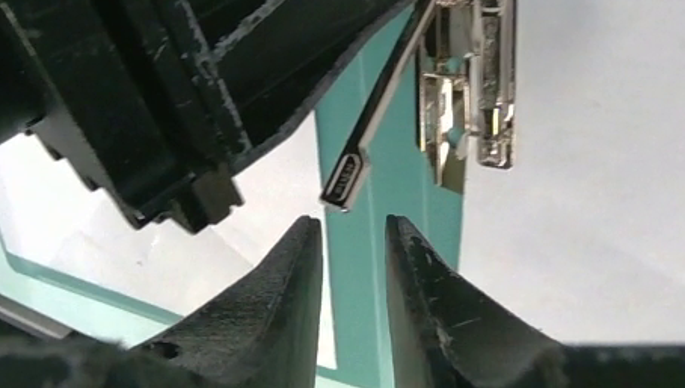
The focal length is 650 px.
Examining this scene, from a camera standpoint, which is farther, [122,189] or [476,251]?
[476,251]

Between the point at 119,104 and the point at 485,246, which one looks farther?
the point at 485,246

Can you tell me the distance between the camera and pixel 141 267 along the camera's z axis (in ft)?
1.026

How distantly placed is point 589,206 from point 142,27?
13.8 centimetres

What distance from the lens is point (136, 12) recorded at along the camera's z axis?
10.0 cm

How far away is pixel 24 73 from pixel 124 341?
28.2cm

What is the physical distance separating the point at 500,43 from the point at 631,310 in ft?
0.304

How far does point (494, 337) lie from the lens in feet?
0.264

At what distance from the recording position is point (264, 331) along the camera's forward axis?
0.275 feet

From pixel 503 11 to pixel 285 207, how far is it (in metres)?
0.114

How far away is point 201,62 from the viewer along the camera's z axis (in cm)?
11.0

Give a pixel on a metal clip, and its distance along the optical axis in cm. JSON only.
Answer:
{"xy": [462, 77], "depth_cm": 18.6}

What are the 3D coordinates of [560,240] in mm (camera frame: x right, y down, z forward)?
(67, 14, 198)

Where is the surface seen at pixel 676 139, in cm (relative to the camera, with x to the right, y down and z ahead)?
(8.7, -1.4, 16.7)

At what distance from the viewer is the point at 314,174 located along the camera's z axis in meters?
0.233

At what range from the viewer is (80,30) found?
8.8cm

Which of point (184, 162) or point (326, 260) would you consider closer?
point (184, 162)

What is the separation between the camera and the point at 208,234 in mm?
277
